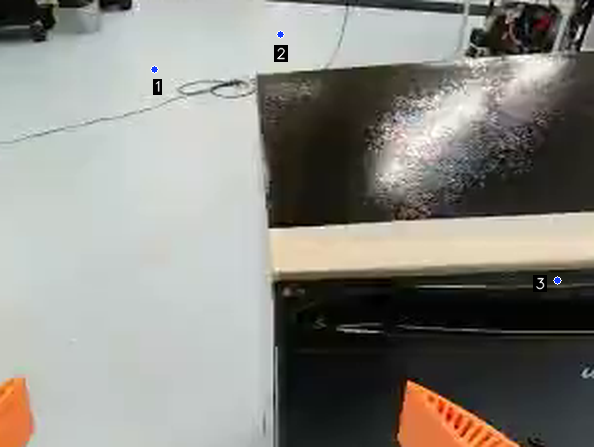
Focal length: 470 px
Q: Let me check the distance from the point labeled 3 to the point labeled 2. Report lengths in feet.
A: 12.1
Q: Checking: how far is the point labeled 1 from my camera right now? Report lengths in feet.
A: 10.2
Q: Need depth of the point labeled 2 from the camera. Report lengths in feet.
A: 12.2
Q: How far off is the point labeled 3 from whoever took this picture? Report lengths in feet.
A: 1.1
